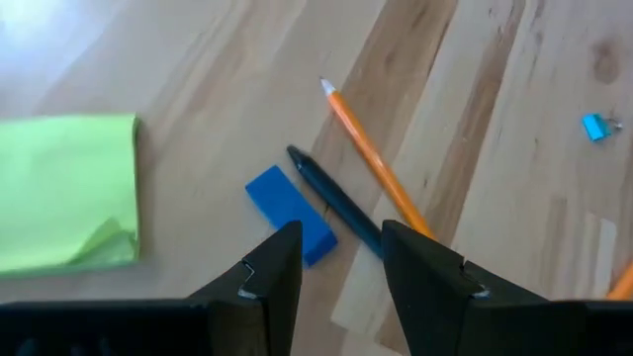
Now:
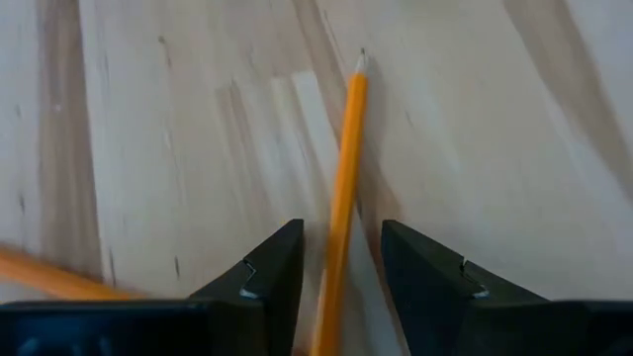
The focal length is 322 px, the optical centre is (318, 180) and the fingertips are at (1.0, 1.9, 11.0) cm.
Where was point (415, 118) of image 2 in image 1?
out of view
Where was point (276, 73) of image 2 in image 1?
[592, 211]
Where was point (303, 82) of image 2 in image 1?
[606, 228]
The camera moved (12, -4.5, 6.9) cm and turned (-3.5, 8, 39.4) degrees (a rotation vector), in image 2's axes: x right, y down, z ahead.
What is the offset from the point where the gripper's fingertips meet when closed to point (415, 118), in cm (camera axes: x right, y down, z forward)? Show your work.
Match in image 1: out of view, so can't triangulate
Estimated depth ≈ 12.6 cm
Right of the camera = (x − centre x) × depth ÷ focal length = (415 − 318) × 12.6 ÷ 322 = 3.8 cm
Down from the camera = (y − centre y) × depth ÷ focal length = (118 − 180) × 12.6 ÷ 322 = -2.4 cm
Offset = (right, down, depth) − fingertips = (3.8, -2.4, 12.6) − (1.0, 1.9, 11.0) = (2.8, -4.3, 1.6) cm
Would the fingertips close on that exact spot? no
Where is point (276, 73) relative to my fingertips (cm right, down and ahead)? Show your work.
Match in image 1: (592, 211)
Lens distortion: small
Without the rotation = (592, 211) rotated by (3.5, -8, -39.4) degrees = (484, 39)
Shift in x = 484 − 276 = 208 px
Pixels from centre = 484 − 318 = 166 px
Depth = (focal length × move right − pixels from centre × move ahead) ÷ shift = (322 × 12 − 166 × 6.9) ÷ 208 = (3864 − 1145.4) ÷ 208 = 2718.6 ÷ 208 = 13.1 cm
Right of the camera = (x − centre x) × depth ÷ focal length = (276 − 318) × 13.1 ÷ 322 = -1.7 cm
Down from the camera = (y − centre y) × depth ÷ focal length = (73 − 180) × 13.1 ÷ 322 = -4.4 cm
Offset = (right, down, depth) − fingertips = (-1.7, -4.4, 13.1) − (1.0, 1.9, 11.0) = (-2.7, -6.3, 2.1) cm
Would the fingertips close on that exact spot? no
